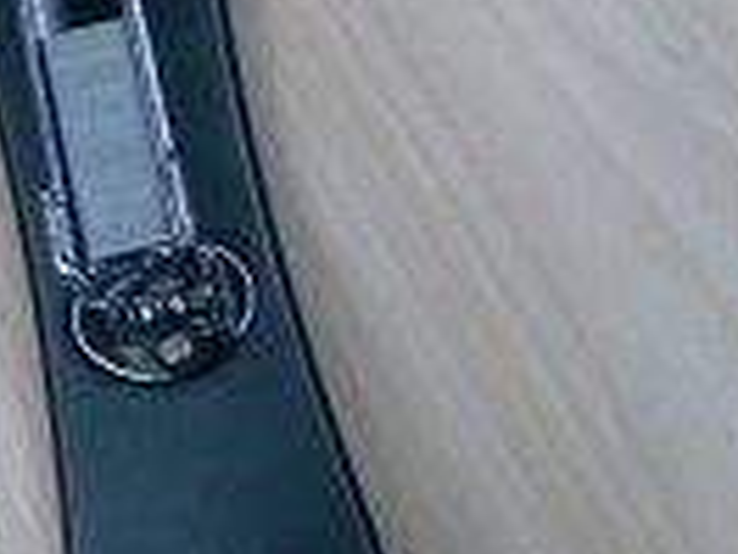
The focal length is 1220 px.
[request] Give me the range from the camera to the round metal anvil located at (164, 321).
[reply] approx. 7.1 inches
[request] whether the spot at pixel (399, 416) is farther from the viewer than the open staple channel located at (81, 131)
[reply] yes
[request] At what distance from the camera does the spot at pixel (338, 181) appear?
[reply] approx. 8.1 inches
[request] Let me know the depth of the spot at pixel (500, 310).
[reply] approx. 7.8 inches
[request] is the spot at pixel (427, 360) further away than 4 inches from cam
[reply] yes
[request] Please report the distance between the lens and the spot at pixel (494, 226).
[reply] approx. 8.0 inches
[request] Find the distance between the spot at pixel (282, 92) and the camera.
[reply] approx. 8.3 inches
